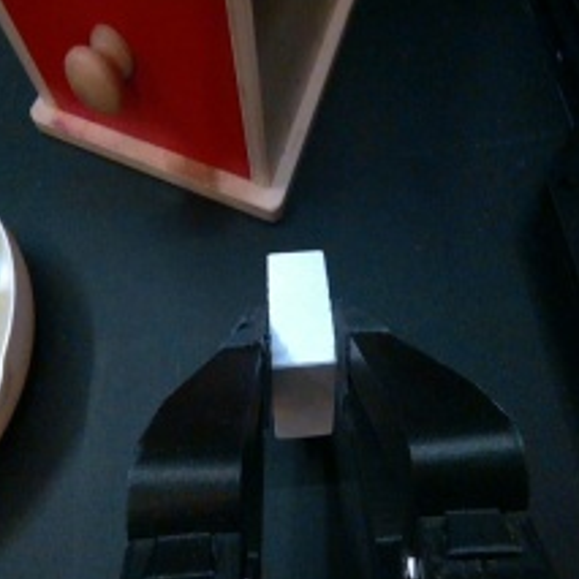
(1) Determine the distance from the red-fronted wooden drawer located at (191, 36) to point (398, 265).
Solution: 4.5 inches
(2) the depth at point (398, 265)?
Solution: 7.8 inches
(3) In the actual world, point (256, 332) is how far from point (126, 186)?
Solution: 5.3 inches
